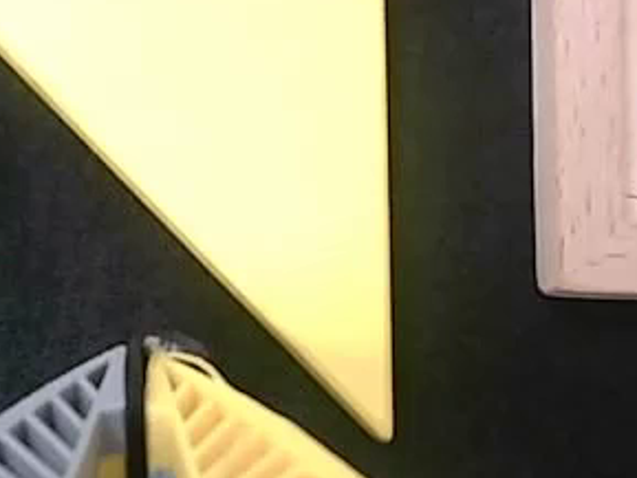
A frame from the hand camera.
> How far is pixel (428, 31) from where the picture was taken? In centimetres, please. Tell me briefly.
In camera coordinates, pixel (428, 31) has a depth of 14.6 centimeters.
> I'd like the distance from the camera to pixel (327, 89). In centimetres, please. Tell me briefly.
The camera sees pixel (327, 89) at a depth of 14.3 centimeters.
> How far is pixel (150, 64) away from pixel (1, 153)? In centimetres, please. Tell me briefly.
distance from pixel (150, 64) to pixel (1, 153) is roughly 2.5 centimeters
